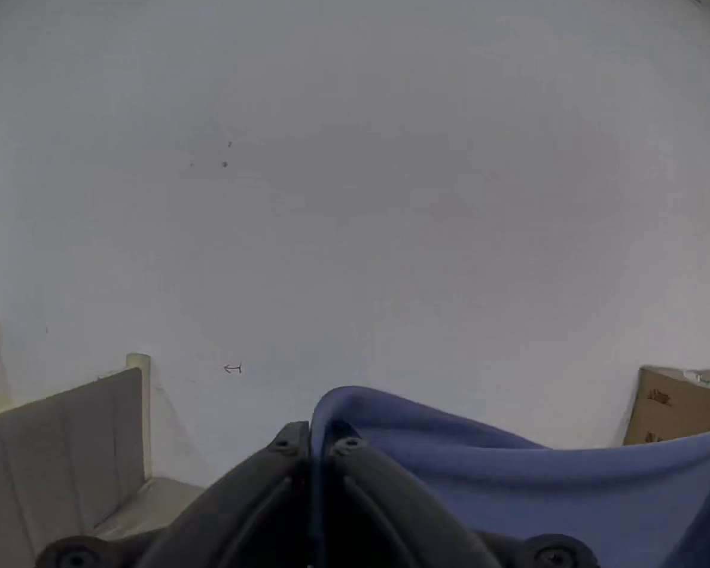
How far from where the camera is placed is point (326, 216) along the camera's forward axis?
2.759ft

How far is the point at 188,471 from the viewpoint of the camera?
32.40 inches

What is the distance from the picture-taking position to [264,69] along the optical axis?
2.769ft

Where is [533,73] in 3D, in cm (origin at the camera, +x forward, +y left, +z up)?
(84.1, -57.4, 64.5)

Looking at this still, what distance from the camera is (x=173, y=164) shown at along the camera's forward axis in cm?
84.0

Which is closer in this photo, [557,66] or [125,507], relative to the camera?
[125,507]

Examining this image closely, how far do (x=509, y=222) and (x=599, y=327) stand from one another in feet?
1.380

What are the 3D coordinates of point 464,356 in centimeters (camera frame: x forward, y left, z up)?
(83.8, -28.3, -18.4)

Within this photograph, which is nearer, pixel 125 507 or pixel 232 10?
pixel 125 507

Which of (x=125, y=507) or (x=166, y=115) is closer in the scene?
(x=125, y=507)

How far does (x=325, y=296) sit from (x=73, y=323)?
0.824m

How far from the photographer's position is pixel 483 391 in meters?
0.836

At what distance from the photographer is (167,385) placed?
0.828 m

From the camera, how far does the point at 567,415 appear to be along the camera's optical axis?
0.835 meters

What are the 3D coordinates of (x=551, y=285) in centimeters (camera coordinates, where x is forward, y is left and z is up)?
(84.1, -54.0, -0.3)

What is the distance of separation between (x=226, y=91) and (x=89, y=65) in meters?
0.687

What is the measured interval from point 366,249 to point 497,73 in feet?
2.216

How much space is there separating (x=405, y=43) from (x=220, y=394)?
1.137m

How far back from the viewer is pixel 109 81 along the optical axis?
2.771 ft

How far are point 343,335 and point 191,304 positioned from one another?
414 mm

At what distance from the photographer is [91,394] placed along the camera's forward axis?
0.570 meters
